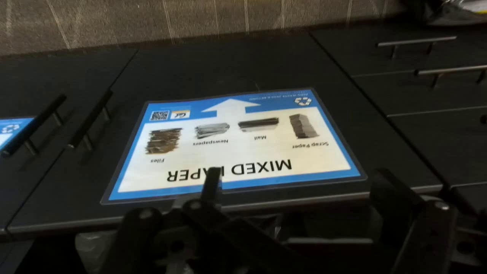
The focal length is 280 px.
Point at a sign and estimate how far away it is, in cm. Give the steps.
Position in the image: (263, 134)
Edges: (124, 152), (338, 133)
Apparent size = sqrt((338 - 124)^2 + (152 - 133)^2) = 215 px
True size ≈ 28.7 cm
Depth = focal length * true size / apparent size = 280 * 28.7 / 215 = 37.4 cm
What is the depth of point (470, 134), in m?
0.353
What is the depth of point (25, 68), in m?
0.689
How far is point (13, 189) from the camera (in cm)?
32.9
